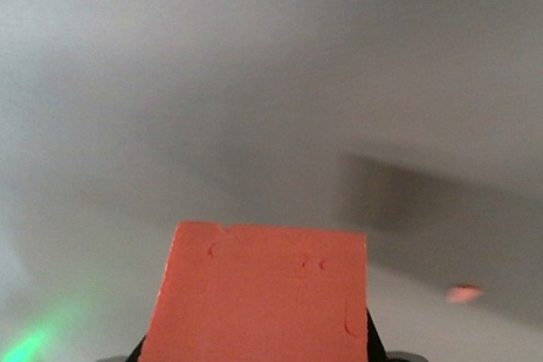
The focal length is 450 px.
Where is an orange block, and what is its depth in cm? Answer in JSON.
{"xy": [258, 333], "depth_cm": 11.8}
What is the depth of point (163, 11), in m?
0.187
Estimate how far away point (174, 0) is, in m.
0.182
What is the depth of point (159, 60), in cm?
20.4
